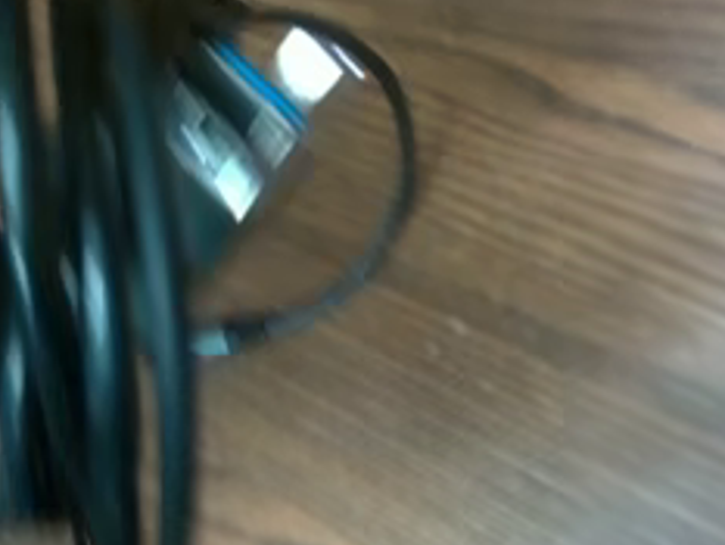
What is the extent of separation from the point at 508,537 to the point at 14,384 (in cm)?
21.1

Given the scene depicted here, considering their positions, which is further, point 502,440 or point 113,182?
point 502,440

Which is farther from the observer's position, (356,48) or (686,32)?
(356,48)

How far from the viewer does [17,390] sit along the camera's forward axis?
5.05 inches

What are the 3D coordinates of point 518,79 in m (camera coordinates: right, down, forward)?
(0.044, -0.057, 0.317)

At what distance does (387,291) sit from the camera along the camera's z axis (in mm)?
334

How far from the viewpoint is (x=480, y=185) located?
0.32 metres

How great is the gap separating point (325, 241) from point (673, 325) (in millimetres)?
113

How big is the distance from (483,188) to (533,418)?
0.230 feet

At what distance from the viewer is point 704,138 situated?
0.953ft

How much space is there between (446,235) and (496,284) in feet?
0.07

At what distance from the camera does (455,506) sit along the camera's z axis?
31.7 cm

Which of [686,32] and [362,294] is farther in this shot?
[362,294]

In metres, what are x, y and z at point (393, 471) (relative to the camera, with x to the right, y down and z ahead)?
(0.009, 0.064, 0.329)

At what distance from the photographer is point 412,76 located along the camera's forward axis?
335 millimetres

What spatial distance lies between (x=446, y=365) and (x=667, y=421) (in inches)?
2.55

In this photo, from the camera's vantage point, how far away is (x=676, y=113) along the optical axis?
29.4 centimetres

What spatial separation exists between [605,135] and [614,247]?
0.03m

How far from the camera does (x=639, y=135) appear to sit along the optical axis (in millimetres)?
298

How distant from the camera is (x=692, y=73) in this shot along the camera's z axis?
29.3cm

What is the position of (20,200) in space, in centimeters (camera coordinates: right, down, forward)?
(-4.3, -0.9, 12.3)

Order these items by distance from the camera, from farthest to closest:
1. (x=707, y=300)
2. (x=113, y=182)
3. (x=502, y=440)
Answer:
1. (x=502, y=440)
2. (x=707, y=300)
3. (x=113, y=182)

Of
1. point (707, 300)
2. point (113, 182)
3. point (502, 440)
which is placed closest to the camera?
point (113, 182)
